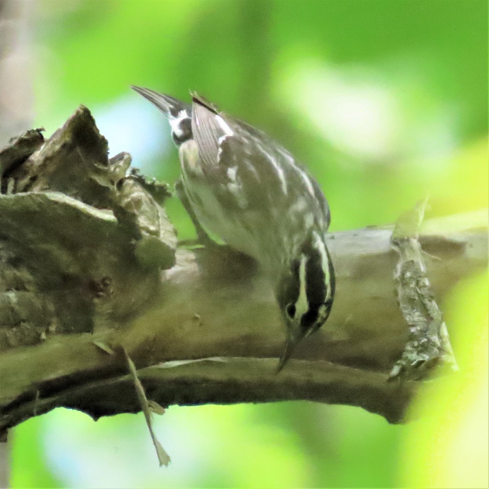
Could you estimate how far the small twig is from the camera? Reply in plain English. It's roughly 0.227 m from the lens.
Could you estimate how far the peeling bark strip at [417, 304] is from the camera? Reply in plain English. It's roughly 0.225 m from the lens.
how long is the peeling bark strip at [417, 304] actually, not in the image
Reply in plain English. I'd put the peeling bark strip at [417, 304] at 0.049 m.
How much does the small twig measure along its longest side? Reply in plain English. I make the small twig about 0.038 m.
